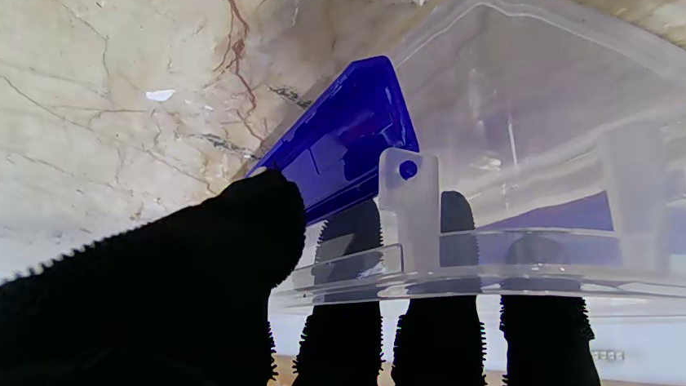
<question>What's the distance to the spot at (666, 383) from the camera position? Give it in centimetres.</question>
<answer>Close to 36.2 cm.</answer>
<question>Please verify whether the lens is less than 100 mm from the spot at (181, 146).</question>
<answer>Nope</answer>
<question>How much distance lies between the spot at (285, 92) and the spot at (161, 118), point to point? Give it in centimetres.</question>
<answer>About 5.5 cm.</answer>
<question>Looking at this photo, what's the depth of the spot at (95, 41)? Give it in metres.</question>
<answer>0.126 m from the camera.</answer>
